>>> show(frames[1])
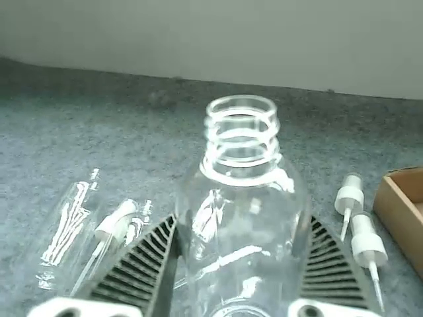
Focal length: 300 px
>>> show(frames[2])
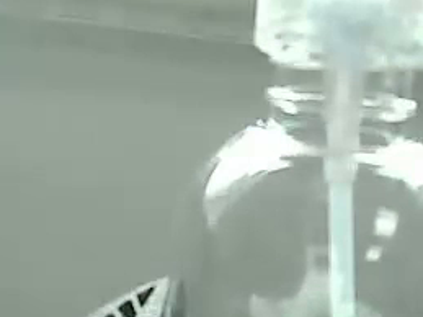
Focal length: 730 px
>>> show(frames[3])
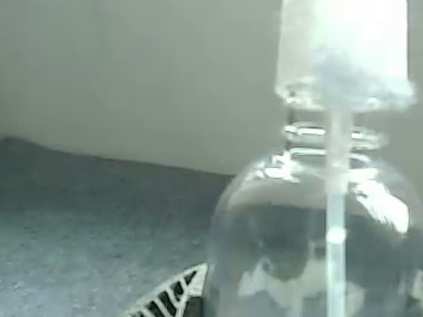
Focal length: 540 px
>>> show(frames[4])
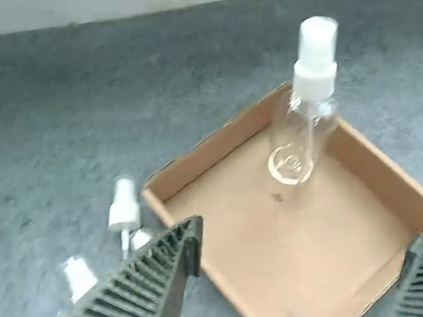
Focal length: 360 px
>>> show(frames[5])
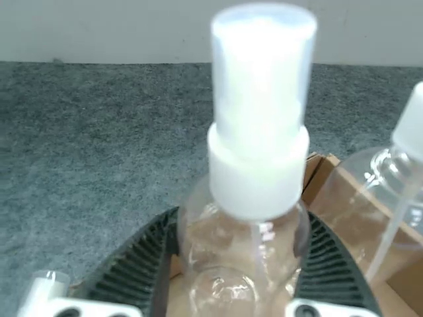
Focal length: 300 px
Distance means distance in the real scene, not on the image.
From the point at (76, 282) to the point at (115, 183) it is 6.3 cm.
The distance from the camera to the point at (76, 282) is 15.8 cm.
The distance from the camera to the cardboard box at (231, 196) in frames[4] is 30.1 cm.
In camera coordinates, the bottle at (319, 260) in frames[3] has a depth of 8.9 cm.
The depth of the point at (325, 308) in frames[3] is 9.0 cm.
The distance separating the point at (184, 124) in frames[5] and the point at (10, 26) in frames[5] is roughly 16.5 cm.
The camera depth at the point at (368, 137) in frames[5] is 25.1 cm.
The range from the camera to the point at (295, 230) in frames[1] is 12.6 cm.
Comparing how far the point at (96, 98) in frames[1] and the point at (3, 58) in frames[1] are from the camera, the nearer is the point at (96, 98) in frames[1].
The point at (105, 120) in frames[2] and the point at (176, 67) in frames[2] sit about 4.6 cm from each other.
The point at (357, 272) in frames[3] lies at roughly 8.8 cm from the camera.
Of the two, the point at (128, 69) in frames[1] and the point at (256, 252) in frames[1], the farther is the point at (128, 69) in frames[1].
